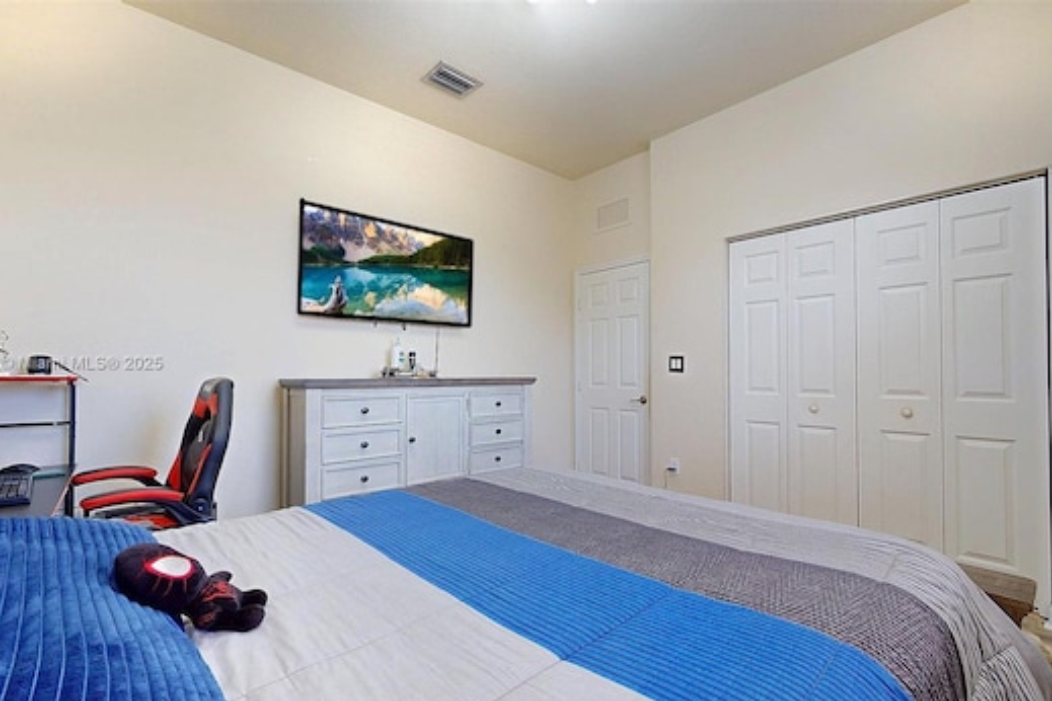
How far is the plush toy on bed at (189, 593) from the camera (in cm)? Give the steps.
Edges: (114, 558), (262, 622)
Physical span ≈ 25.7 cm
Span in the image = sqrt((262 - 114)^2 + (622 - 558)^2) = 161 px
Focal length ≈ 500 px
Distance = focal length * physical span / span in the image = 500 * 25.7 / 161 = 79.8 cm
